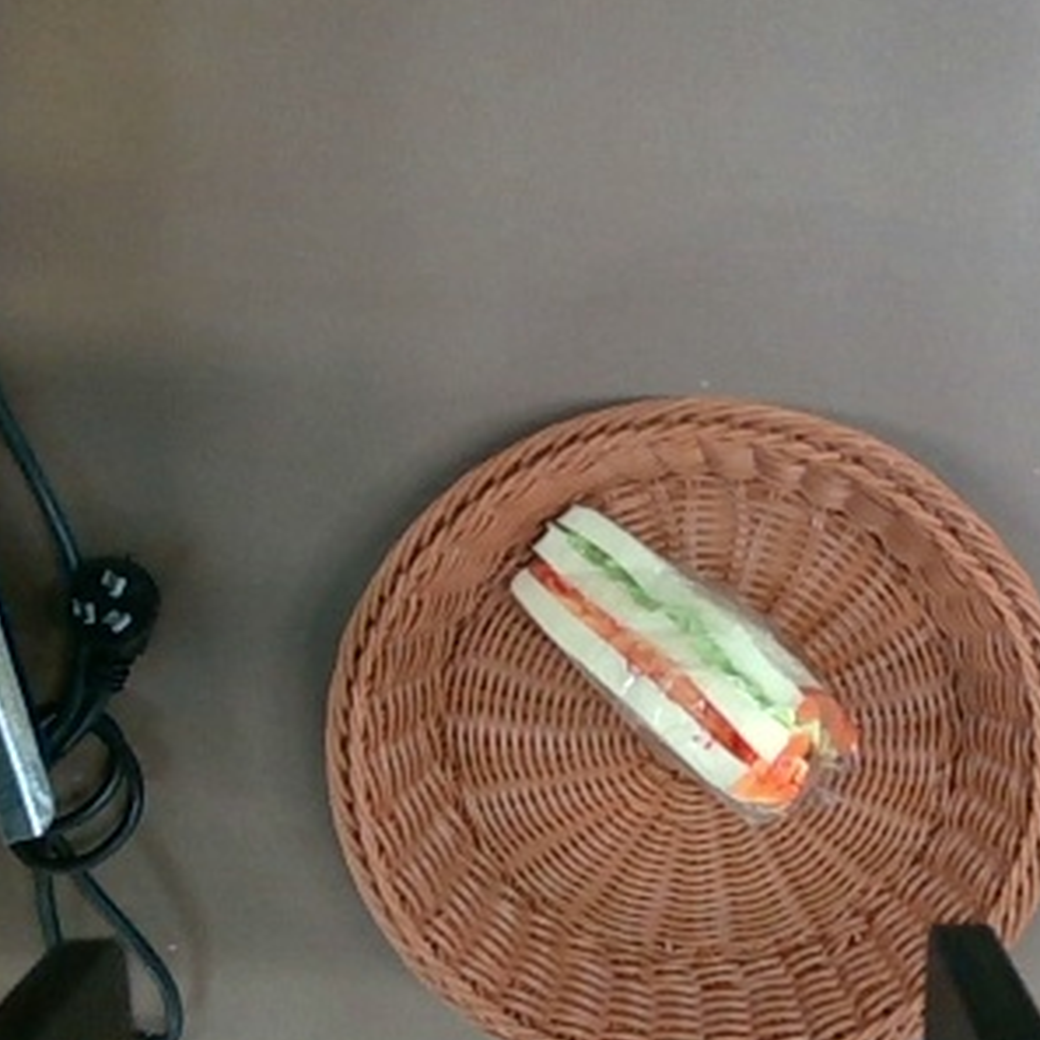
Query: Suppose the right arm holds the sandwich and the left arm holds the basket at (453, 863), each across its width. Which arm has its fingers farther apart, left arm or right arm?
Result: left arm
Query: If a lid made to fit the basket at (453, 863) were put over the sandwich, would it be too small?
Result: no
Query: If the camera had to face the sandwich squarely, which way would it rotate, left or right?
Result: right
